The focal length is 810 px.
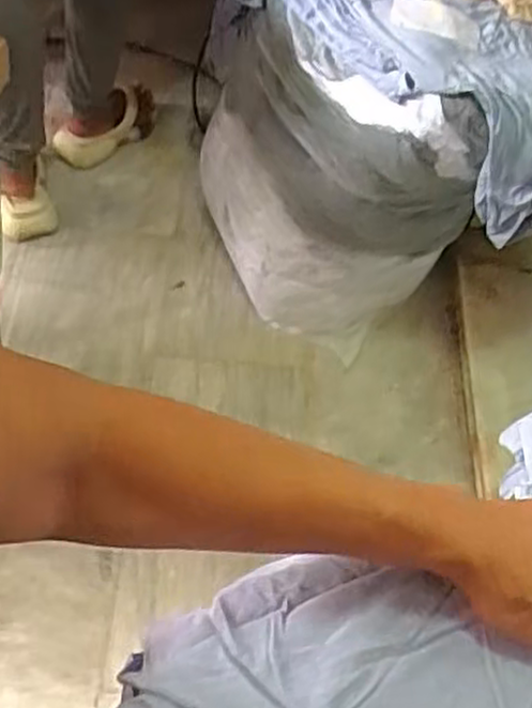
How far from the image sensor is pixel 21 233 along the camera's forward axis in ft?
5.46

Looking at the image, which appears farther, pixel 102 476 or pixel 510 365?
pixel 510 365

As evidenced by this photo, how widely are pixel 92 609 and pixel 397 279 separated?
80.8cm

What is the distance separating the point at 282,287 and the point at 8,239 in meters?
0.56

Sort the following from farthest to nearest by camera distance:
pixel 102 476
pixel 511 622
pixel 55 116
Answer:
pixel 55 116, pixel 511 622, pixel 102 476

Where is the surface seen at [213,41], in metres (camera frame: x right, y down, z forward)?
(-0.110, -0.660, 1.700)

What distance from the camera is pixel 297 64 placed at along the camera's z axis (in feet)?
4.43

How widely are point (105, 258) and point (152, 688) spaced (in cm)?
131.4

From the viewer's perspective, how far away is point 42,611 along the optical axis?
4.153 ft

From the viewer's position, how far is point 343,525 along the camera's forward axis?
16.11 inches

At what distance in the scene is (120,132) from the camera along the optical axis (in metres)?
1.80

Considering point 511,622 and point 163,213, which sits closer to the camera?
point 511,622

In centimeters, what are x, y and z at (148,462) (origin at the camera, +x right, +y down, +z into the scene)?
(-5.4, 5.0, 37.8)

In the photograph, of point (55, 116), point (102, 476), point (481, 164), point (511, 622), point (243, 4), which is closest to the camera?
point (102, 476)

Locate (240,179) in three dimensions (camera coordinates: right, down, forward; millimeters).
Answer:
(-51, -349, 1611)

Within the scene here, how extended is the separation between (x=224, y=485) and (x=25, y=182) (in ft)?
4.35

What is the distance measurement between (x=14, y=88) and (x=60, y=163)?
0.19m

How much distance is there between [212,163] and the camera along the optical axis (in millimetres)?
1710

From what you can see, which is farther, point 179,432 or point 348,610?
point 348,610

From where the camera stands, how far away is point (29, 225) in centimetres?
166.4

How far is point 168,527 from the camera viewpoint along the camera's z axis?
40.1 cm

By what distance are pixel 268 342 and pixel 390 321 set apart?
0.27 meters

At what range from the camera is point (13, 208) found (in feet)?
5.29
